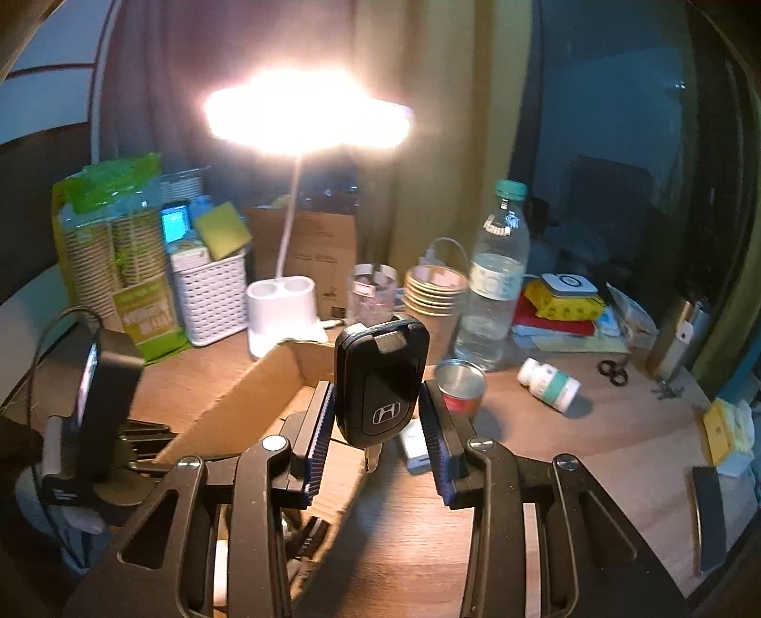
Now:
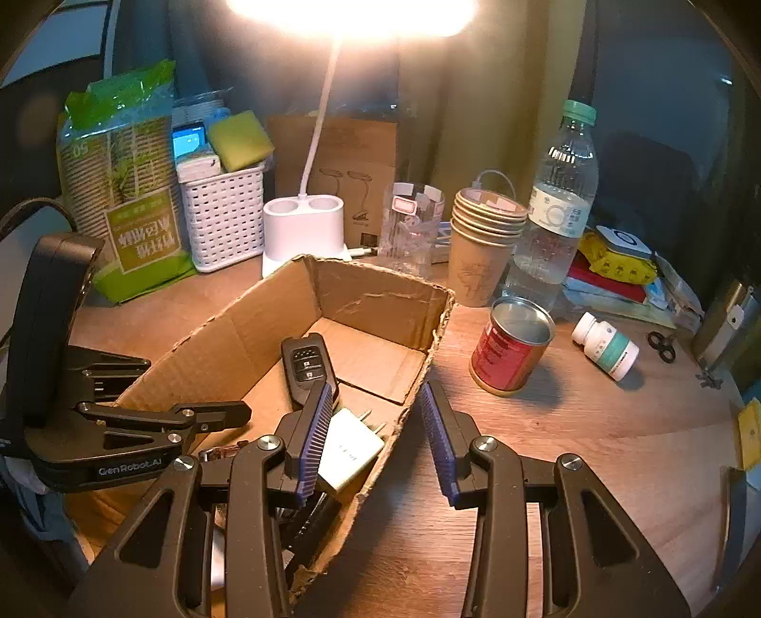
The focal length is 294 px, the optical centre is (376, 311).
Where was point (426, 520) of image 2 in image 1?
[397, 535]
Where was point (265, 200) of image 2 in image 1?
[247, 282]
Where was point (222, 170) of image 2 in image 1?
[210, 259]
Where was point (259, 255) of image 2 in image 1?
[245, 330]
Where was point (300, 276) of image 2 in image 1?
[285, 356]
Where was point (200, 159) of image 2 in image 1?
[190, 251]
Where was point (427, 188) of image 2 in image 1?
[383, 267]
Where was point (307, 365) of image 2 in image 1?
hidden
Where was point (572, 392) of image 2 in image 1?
[517, 428]
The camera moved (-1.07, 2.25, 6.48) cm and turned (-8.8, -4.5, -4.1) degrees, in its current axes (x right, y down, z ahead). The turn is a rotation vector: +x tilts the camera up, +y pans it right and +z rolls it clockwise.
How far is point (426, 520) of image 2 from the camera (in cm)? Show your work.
Same point in image 1: (397, 535)
Lens distortion: too large to triangulate
Depth ≈ 14.4 cm
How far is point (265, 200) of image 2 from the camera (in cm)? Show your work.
Same point in image 1: (247, 282)
Lens distortion: too large to triangulate
Depth ≈ 36.2 cm
